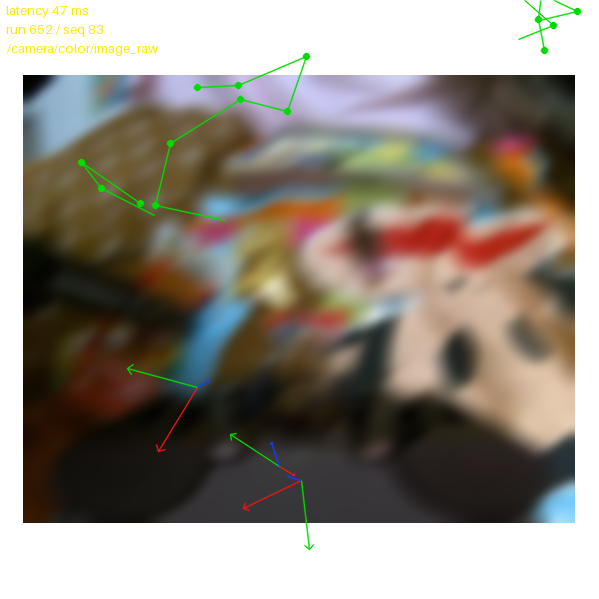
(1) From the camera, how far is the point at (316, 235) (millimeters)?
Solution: 258 mm
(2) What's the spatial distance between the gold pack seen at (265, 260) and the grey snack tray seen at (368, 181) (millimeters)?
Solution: 157 mm
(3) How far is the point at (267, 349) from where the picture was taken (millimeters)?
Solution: 180 mm
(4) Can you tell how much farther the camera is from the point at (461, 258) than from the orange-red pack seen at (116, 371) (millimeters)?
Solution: 71 mm
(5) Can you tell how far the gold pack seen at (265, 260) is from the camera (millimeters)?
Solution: 237 mm
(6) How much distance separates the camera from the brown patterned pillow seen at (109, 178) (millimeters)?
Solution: 273 mm
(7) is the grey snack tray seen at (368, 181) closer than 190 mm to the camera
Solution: No
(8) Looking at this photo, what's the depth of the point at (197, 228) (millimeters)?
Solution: 288 mm
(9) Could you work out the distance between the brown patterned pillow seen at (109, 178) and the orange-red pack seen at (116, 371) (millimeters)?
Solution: 334 mm
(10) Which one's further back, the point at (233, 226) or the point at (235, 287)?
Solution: The point at (233, 226)
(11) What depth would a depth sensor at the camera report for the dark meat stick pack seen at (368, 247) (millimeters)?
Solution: 234 mm
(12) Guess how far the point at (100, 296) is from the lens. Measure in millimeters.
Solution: 81 mm
